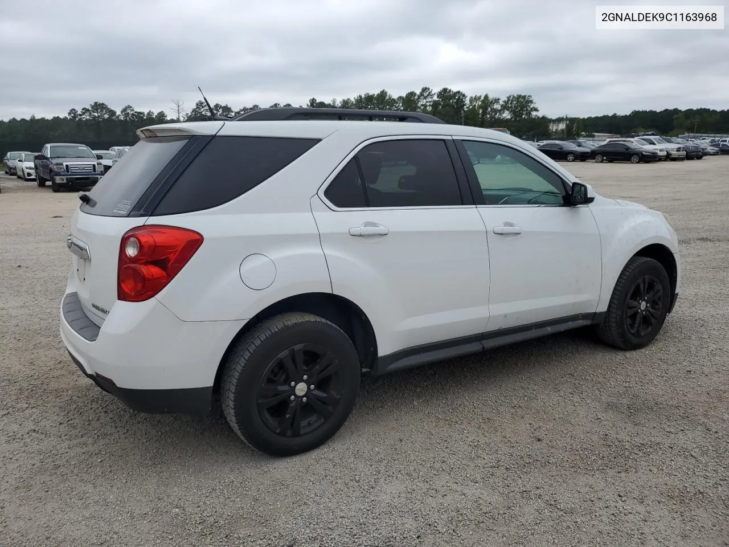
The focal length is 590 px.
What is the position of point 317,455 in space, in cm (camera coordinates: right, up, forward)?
(-26, -99, 324)

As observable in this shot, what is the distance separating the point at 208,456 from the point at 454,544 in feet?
4.72

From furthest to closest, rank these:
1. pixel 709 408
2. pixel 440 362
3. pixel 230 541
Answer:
pixel 440 362 → pixel 709 408 → pixel 230 541

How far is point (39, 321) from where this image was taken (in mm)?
5551

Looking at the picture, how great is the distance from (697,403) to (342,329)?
2.32 m

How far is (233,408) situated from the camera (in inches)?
116

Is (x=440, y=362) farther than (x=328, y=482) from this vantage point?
Yes

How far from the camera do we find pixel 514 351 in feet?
15.6

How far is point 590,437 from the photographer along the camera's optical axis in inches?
133

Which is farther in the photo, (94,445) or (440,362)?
(440,362)

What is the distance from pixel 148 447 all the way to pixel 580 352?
325 centimetres

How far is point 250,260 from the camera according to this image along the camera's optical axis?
9.61ft

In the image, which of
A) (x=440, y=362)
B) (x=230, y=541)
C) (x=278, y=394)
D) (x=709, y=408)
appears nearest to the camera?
(x=230, y=541)

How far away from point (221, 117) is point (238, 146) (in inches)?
20.9

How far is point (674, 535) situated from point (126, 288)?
8.82ft

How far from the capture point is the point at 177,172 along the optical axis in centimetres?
297

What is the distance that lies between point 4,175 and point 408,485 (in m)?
41.5

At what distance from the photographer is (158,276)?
2.78 metres

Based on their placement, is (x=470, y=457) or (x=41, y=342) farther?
(x=41, y=342)

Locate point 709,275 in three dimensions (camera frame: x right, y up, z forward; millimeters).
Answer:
(4176, -24, 7184)

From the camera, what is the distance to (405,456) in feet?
10.5

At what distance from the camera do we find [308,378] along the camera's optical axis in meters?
3.14

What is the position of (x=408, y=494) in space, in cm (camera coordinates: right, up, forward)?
(21, -107, 286)
